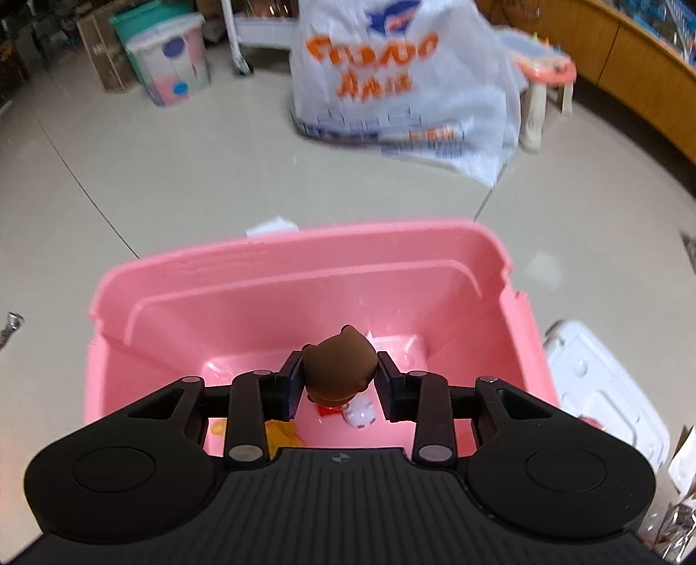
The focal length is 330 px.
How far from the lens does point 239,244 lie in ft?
0.600

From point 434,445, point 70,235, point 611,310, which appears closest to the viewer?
point 434,445

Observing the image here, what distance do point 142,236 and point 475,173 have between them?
491 millimetres

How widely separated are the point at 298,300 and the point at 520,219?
343mm

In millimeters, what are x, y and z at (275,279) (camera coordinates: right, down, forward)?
(-43, -2, 213)

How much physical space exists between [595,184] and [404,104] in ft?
1.335

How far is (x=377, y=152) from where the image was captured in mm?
462

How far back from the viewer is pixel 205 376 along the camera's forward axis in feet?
0.960

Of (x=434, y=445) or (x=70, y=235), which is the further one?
(x=70, y=235)

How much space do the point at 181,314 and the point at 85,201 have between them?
0.438m

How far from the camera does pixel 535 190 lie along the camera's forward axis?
1.412 feet

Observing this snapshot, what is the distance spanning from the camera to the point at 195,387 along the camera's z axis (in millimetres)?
89

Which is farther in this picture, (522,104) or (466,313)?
(522,104)

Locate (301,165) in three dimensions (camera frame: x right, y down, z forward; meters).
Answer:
(-0.058, -0.173, 0.451)

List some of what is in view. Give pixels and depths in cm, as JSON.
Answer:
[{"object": "white round toy", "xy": [360, 413], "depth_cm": 25.6}, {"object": "open pink bin", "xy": [304, 265], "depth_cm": 20.5}]

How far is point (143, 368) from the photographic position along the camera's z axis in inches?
7.91

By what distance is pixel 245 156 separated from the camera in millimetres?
465

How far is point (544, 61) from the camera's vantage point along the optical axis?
0.404m
